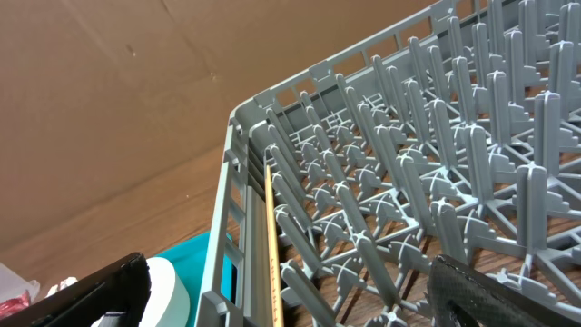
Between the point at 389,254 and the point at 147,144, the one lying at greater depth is the point at 147,144.
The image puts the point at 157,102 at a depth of 59 centimeters.
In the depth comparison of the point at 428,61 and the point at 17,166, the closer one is the point at 428,61.
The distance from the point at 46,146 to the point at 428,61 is 76 centimeters.
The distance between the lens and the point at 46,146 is 63 centimeters.
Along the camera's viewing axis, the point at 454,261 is 9 centimeters out.
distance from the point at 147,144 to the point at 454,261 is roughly 66 centimeters
